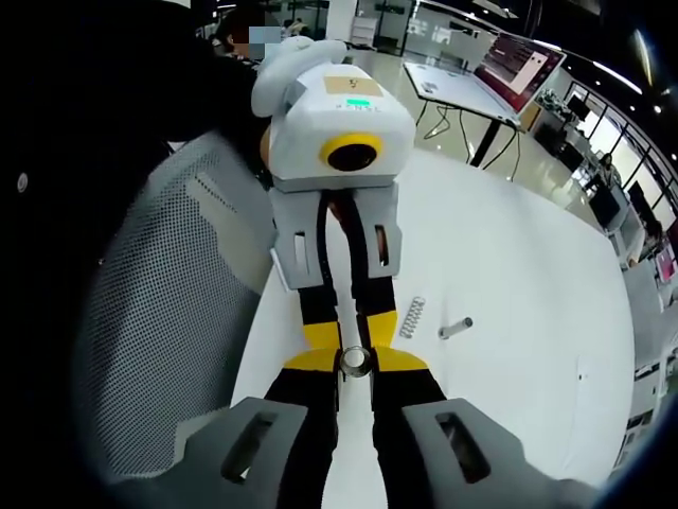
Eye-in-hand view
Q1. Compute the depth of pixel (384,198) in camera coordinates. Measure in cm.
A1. Approximately 13.9 cm.

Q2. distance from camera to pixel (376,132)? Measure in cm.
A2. Depth: 7.9 cm.

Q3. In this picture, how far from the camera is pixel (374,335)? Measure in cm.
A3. It's roughly 13.7 cm from the lens.

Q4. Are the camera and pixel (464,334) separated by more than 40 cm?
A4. no

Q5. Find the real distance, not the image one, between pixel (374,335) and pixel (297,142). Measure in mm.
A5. Somewhere around 118 mm.

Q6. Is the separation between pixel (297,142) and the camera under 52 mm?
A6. no

